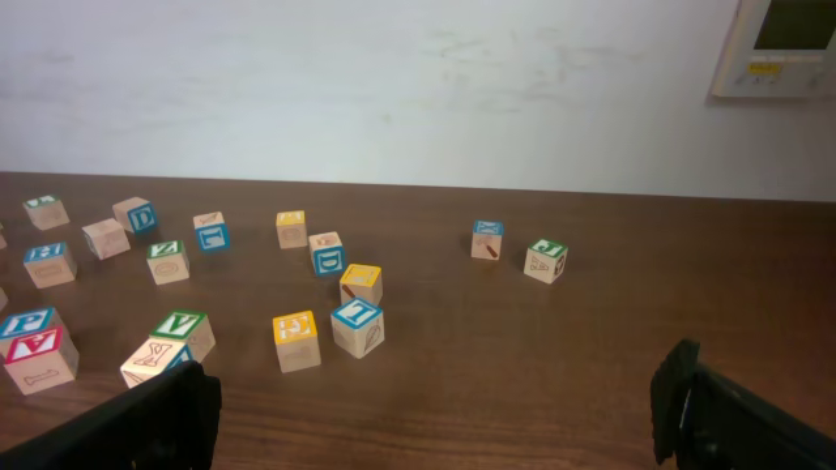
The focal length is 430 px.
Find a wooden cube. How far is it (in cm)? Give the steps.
Location: (294, 327)
Edge pixels: (291, 315), (302, 369)
Apparent size = √((302 - 291)² + (369 - 315)²) = 55 px
Actual size ≈ 4.2 cm
Distance = focal length · actual size / apparent size = 430 · 4.2 / 55 = 32.8 cm
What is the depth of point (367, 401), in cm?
29.9
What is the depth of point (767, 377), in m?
0.32
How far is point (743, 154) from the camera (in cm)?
59.1
